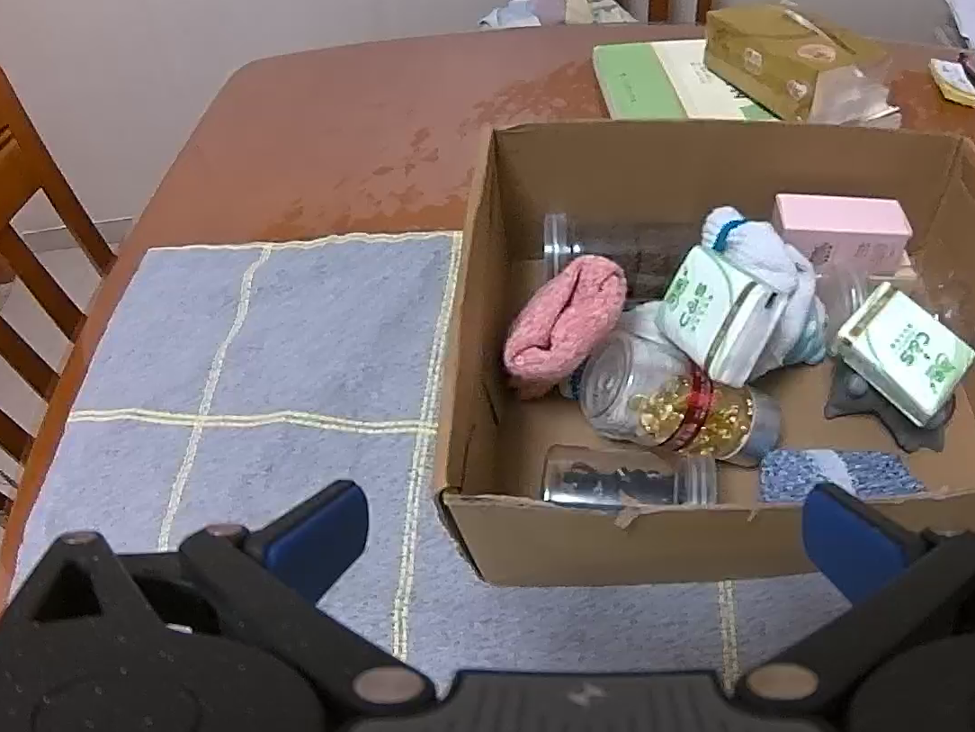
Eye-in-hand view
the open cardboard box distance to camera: 23.9 centimeters
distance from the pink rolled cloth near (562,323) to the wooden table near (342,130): 35.8 centimeters
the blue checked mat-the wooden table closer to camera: The blue checked mat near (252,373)
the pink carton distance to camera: 35.8 centimeters
